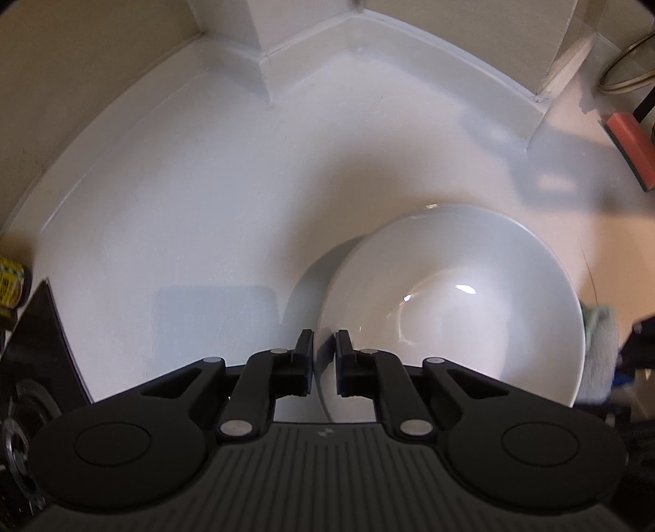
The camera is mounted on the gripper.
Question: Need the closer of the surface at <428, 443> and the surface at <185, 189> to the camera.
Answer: The surface at <428, 443>

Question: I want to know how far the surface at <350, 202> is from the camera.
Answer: 24.1 centimeters

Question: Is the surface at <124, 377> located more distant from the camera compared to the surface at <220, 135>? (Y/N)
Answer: N

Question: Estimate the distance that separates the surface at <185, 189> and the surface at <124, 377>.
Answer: 23.2 centimeters

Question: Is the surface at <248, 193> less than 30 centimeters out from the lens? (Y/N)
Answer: Y

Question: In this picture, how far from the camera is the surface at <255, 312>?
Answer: 22.0 centimeters

